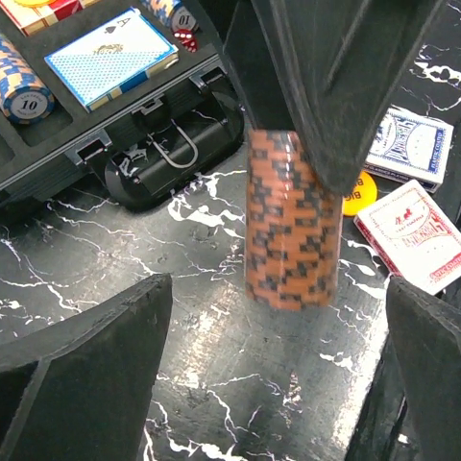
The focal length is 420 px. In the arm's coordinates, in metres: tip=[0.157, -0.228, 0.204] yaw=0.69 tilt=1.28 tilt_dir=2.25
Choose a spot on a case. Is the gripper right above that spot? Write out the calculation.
Case: at (1, 163)
Going straight down, the gripper lands at: (275, 291)
Gap right in the picture ≈ -0.223 m
Gap up in the picture ≈ 0.144 m
Picture right, in the arm's axes = (cos(yaw), sin(yaw)) = (cos(0.69), sin(0.69)) = (0.771, 0.637)
Picture up, in the arm's axes = (-sin(yaw), cos(yaw)) = (-0.637, 0.771)
Move = gap right × picture right + gap up × picture up = -0.223 × (0.771, 0.637) + 0.144 × (-0.637, 0.771) = (-0.264, -0.031) m
New position = tip + move = (0.157, -0.228) + (-0.264, -0.031) = (-0.107, -0.259) m
Distance to move = √((-0.264)² + (-0.031)²) = 0.266 m
Lined up (within 0.02 m)? 0.266 ≥ 0.02, so no
